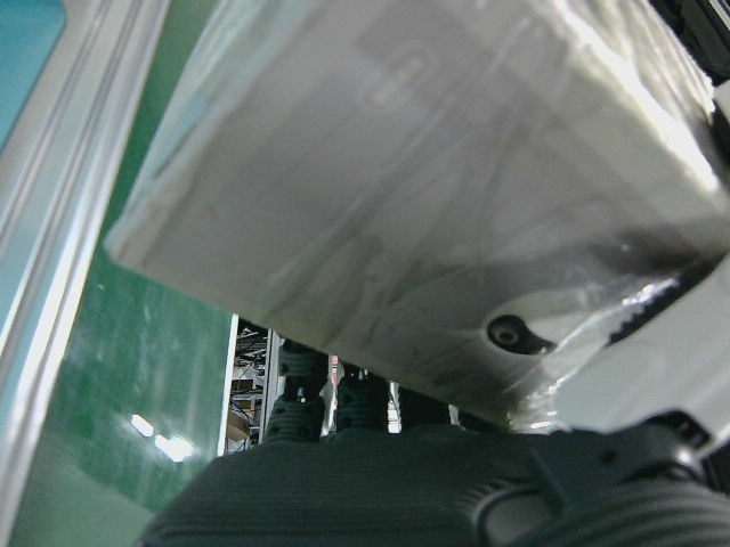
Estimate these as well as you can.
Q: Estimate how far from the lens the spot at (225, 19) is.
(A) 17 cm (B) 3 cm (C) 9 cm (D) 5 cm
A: C
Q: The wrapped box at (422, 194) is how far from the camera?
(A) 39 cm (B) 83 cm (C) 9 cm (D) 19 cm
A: C
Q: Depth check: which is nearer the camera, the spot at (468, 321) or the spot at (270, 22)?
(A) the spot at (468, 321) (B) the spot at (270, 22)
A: B
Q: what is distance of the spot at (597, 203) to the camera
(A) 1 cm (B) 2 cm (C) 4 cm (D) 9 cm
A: D
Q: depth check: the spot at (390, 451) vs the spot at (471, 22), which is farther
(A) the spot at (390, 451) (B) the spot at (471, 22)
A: A
